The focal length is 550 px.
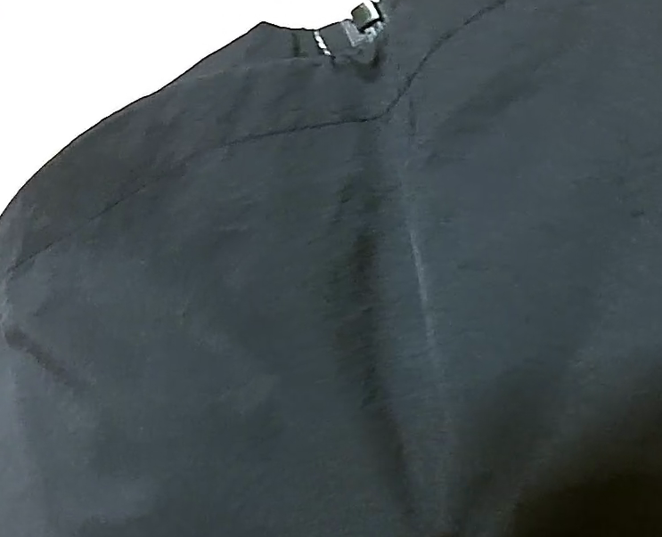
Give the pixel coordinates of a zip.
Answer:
(367, 27)

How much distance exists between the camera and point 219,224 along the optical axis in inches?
6.90

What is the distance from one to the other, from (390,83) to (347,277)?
69 mm

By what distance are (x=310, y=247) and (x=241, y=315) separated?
0.029m

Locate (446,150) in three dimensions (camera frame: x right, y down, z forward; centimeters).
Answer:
(3.1, -3.4, 14.9)

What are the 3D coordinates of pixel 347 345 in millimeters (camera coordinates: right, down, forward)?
(4, 21, 144)

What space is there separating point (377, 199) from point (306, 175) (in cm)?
2.5

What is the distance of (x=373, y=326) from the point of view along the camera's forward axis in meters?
0.145

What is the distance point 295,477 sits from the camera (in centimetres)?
14.0

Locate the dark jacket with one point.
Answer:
[514, 249]

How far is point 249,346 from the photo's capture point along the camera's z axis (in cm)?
15.5

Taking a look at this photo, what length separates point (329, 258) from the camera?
0.509 ft

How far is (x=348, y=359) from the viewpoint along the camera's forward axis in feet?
0.466

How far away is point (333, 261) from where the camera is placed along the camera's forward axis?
0.507 ft

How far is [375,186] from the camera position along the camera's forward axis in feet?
0.530
